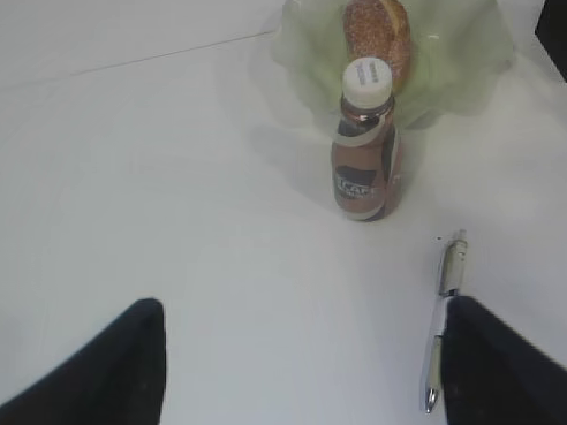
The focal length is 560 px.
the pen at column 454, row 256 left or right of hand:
right
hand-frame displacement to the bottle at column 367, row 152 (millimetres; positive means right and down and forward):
[+49, +48, +286]
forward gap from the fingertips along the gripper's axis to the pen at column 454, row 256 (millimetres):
308
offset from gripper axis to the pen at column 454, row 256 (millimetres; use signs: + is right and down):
[+127, +143]
